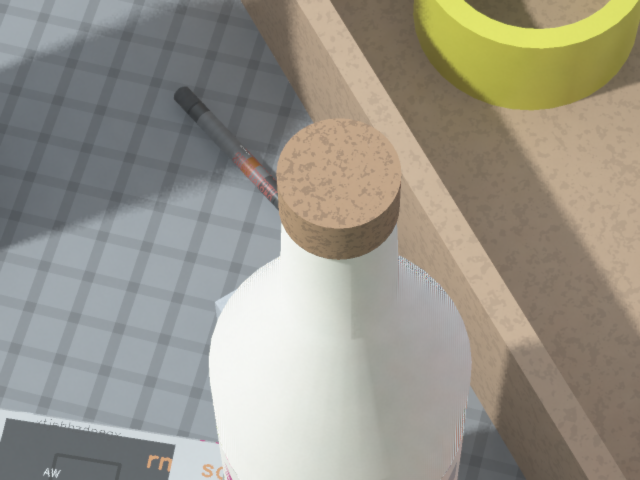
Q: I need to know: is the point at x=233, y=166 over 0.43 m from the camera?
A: yes
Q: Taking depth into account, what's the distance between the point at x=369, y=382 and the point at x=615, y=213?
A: approximately 0.290 m
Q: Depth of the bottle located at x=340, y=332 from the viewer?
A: approximately 0.550 m
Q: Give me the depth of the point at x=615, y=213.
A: approximately 0.833 m
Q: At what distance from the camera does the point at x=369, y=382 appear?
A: approximately 0.566 m
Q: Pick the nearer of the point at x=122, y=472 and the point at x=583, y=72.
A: the point at x=122, y=472
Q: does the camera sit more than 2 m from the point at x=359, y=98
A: no
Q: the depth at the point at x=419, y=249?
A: approximately 0.785 m
